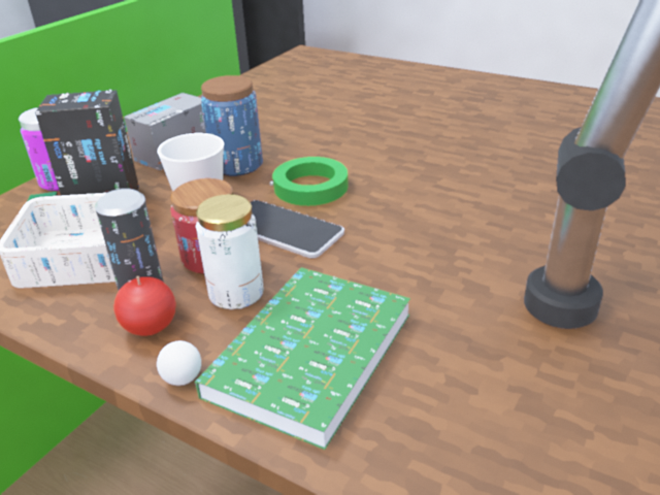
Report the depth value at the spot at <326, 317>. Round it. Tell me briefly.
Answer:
Roughly 68 cm.
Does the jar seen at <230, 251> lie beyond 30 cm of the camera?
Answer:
yep
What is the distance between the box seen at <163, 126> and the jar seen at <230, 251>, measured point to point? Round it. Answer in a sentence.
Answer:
It comes to 42 cm.
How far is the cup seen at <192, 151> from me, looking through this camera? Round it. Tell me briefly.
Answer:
94 cm, roughly.
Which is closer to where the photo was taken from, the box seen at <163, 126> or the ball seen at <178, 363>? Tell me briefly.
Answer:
Should be the ball.
